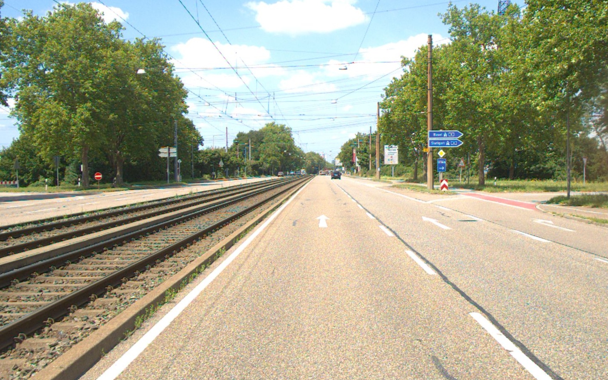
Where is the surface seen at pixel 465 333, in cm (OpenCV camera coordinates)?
(153, 130, 648)

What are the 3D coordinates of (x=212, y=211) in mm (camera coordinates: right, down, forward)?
(-3550, 810, 27048)

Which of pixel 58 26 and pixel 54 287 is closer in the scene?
pixel 54 287

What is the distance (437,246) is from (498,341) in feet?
25.9

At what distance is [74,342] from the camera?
19.9ft

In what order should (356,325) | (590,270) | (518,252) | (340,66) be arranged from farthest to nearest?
(340,66)
(518,252)
(590,270)
(356,325)

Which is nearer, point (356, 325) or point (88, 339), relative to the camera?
point (88, 339)

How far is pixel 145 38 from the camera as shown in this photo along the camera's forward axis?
77751 millimetres

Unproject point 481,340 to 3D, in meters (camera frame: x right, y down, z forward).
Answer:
(1.66, 1.33, 6.36)

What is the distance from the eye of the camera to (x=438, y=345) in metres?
6.15

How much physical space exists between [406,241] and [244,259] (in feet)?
15.4

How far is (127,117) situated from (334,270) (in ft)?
222

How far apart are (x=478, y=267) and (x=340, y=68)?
3624cm

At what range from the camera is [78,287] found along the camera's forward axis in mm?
9581

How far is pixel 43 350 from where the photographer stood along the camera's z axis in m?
6.04

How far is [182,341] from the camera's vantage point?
6.27 m

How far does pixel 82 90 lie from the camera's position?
63.0 meters

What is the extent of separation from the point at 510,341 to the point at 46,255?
896 cm

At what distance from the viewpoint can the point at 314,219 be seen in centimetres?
2105

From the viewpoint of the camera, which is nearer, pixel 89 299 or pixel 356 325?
pixel 356 325

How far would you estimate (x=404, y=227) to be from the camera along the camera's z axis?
18.9 meters

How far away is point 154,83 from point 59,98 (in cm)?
1291

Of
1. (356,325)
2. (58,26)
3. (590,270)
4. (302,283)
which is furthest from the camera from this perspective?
(58,26)
